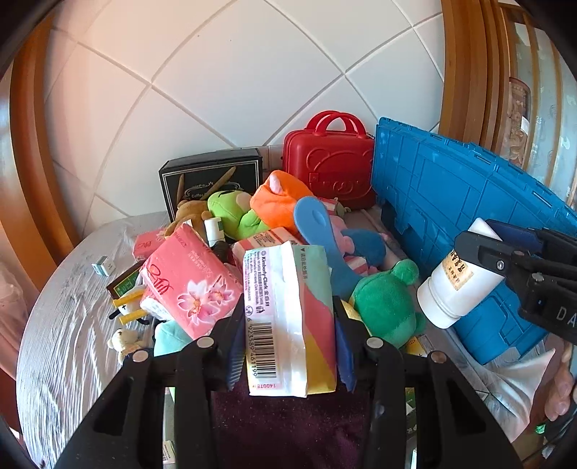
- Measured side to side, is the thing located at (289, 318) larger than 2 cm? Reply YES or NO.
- YES
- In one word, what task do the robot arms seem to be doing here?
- Sorting
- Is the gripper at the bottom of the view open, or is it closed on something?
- Closed on a package
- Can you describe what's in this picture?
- A black gripper holds up a package with a barcode over a pile of plush toys and packaged goods, with a blue bin, a red case and a second robot arm holding a white cylindrical item nearby.
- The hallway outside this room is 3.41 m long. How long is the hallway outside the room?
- 3.41 m
